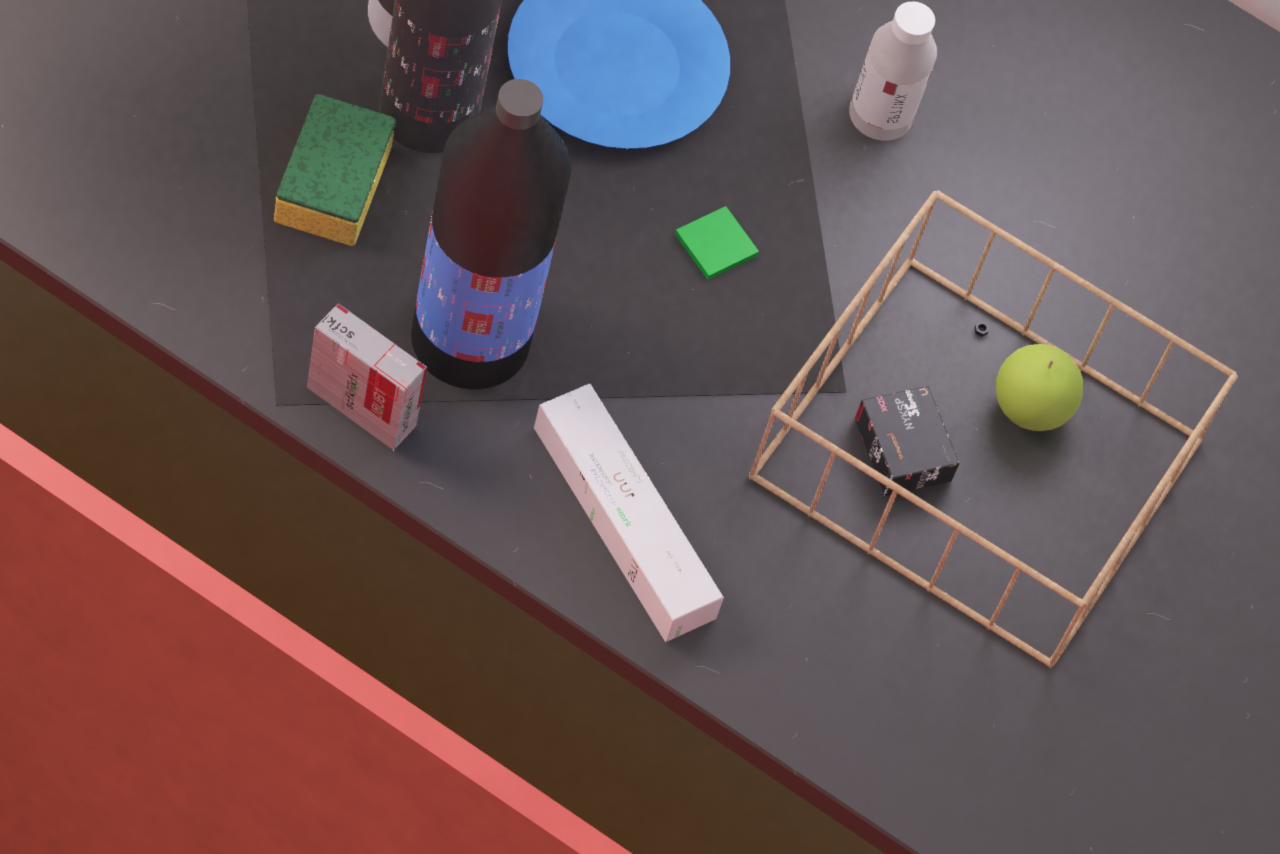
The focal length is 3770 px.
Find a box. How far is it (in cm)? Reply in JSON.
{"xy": [366, 376], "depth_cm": 265.4}
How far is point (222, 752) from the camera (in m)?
2.593
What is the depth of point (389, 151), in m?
2.828
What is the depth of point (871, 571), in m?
2.718
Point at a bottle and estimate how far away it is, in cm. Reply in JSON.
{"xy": [490, 241], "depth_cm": 257.1}
